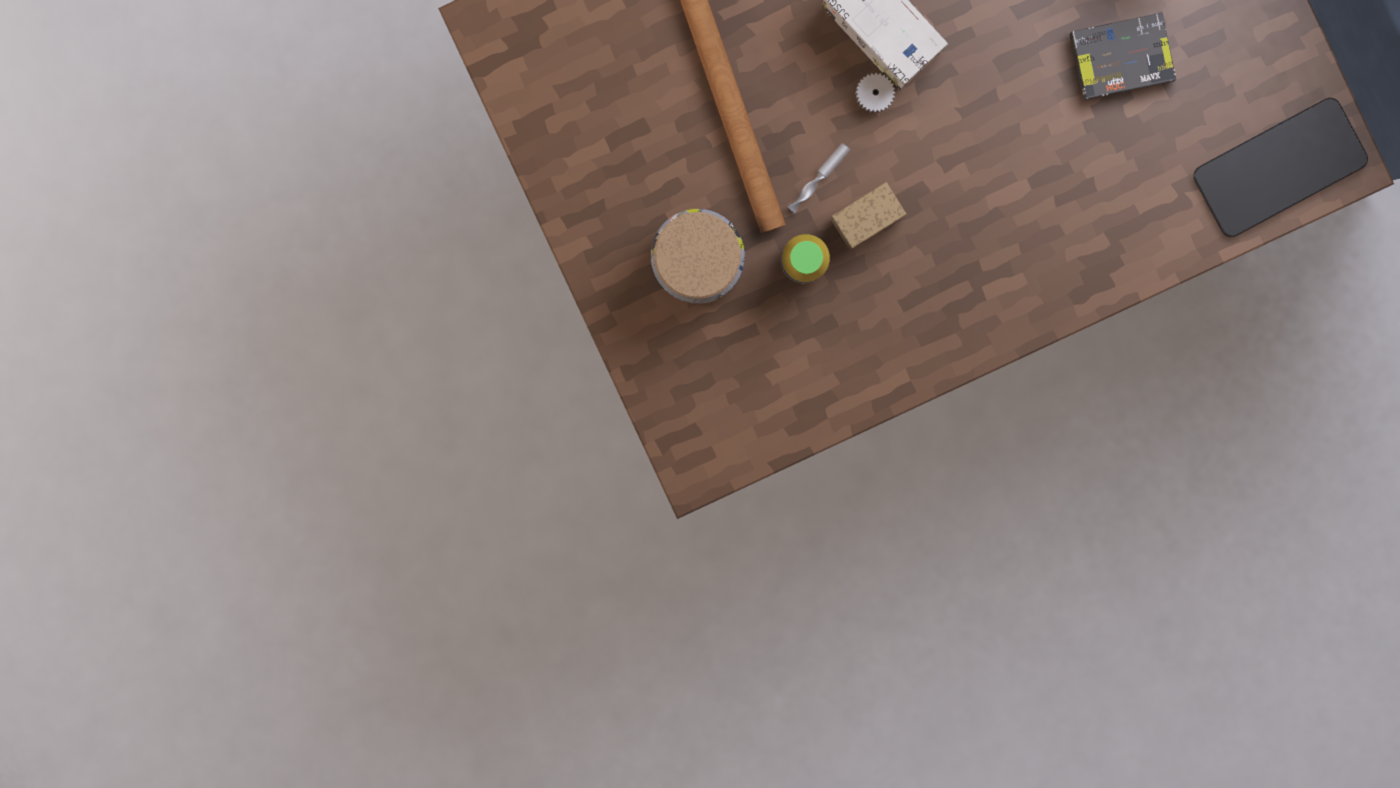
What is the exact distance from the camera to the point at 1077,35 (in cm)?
344.1

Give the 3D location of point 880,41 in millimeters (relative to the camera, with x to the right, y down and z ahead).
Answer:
(169, -329, 3383)

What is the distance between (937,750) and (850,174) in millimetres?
896

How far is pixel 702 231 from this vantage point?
11.033 feet

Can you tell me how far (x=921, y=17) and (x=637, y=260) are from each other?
1.180 ft

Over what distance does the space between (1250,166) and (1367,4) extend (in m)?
0.24

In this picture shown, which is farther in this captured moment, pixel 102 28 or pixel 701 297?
pixel 102 28

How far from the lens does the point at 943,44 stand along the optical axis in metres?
3.38

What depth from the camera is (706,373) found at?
3473mm

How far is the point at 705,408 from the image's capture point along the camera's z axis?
3.47 m

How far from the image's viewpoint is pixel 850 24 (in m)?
3.38

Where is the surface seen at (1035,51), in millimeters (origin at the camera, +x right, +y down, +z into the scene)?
(321, -328, 3468)

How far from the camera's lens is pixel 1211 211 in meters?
3.46

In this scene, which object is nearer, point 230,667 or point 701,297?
point 701,297

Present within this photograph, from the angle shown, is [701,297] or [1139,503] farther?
[1139,503]

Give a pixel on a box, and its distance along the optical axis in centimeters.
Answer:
[1122,56], 344.1 centimeters

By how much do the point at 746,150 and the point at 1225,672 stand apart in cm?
102.1

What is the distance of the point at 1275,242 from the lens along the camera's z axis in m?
4.10
